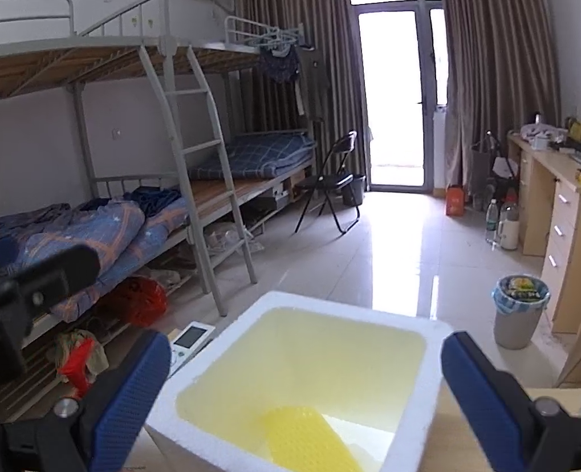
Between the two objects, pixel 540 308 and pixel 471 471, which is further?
pixel 540 308

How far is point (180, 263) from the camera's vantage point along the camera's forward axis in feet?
7.55

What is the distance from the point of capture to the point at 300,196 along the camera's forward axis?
11.311 feet

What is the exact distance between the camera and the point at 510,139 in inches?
99.50

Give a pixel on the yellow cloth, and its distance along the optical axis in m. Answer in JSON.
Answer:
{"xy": [313, 447], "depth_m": 0.266}

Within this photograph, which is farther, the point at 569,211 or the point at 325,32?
the point at 325,32

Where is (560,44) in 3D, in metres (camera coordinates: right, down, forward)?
(2.391, -1.729, 2.056)

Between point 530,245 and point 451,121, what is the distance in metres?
1.54

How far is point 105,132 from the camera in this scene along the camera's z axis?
2.35 meters

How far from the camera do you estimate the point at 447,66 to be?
2.81m

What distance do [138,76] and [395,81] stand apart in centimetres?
247.2

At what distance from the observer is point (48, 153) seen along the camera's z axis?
6.308ft

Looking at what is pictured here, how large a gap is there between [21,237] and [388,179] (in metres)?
3.38

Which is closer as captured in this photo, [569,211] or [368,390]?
[368,390]

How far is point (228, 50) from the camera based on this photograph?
210.8cm

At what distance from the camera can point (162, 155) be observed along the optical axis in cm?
292.3

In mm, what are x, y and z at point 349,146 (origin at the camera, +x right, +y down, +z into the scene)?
(449, -691, 2607)

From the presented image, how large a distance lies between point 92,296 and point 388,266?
5.672ft
